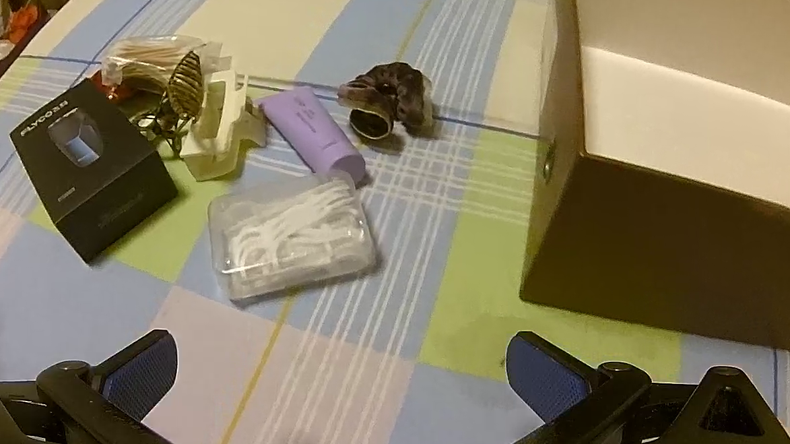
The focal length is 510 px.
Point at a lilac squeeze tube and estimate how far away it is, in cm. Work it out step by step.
Location: (314, 136)
Edges: (297, 154), (337, 123)
Size in pixels = √((337 − 297)² + (154 − 123)²) = 51 px
Actual size ≈ 3.2 cm
Depth = focal length × actual size ÷ size in pixels = 510 × 3.2 ÷ 51 = 32.0 cm
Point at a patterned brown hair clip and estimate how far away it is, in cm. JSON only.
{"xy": [184, 85], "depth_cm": 32.9}
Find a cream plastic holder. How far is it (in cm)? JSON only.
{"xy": [216, 133], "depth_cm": 31.9}
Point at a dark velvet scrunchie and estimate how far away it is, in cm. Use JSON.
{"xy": [388, 106], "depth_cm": 30.8}
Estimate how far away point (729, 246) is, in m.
0.166
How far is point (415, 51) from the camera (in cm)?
38.4
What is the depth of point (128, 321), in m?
0.270
